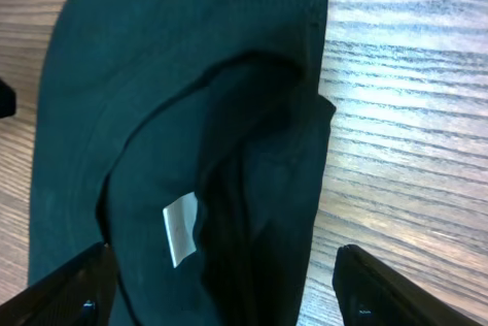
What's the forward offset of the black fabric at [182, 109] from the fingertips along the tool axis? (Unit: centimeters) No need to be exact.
11 centimeters

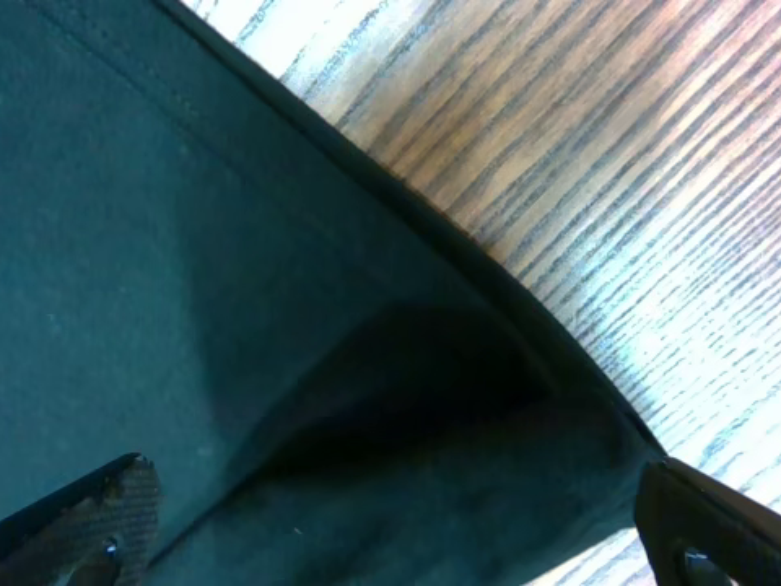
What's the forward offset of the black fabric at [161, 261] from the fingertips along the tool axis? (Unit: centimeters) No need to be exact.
5 centimeters

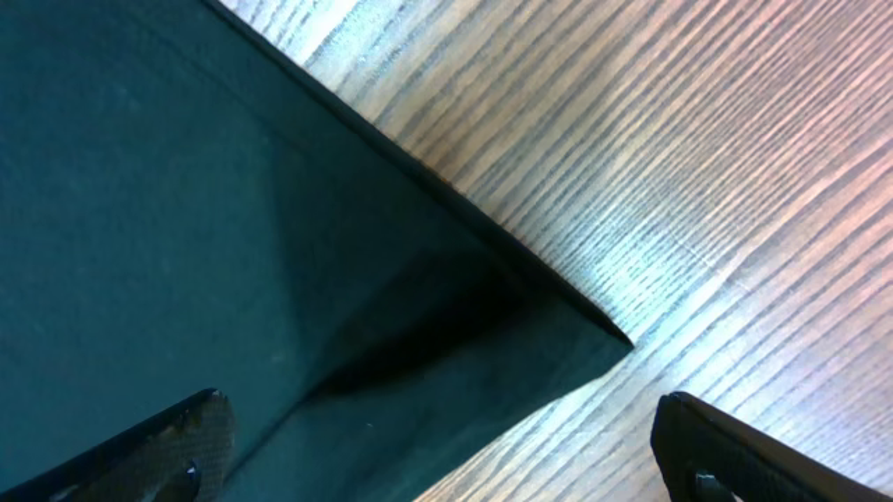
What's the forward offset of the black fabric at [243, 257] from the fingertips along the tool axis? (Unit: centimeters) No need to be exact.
8 centimeters

